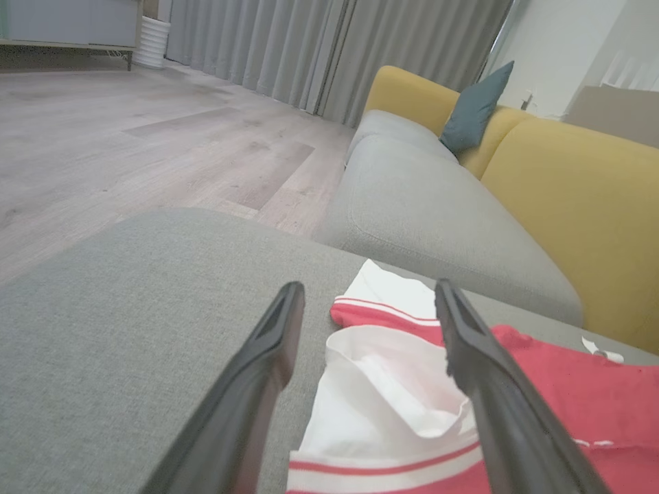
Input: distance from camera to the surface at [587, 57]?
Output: 151.7 cm, roughly.
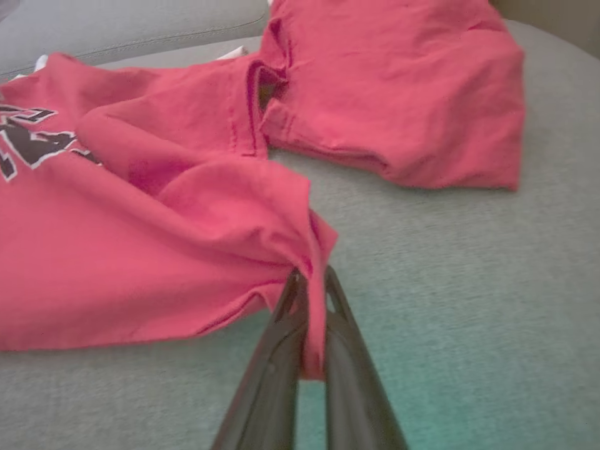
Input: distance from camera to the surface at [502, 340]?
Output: 12.5 cm, roughly.
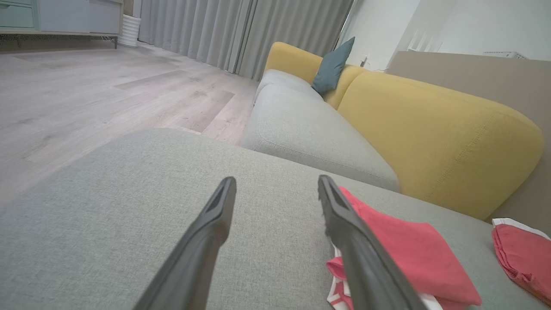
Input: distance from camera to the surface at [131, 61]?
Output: 214.0 cm, roughly.
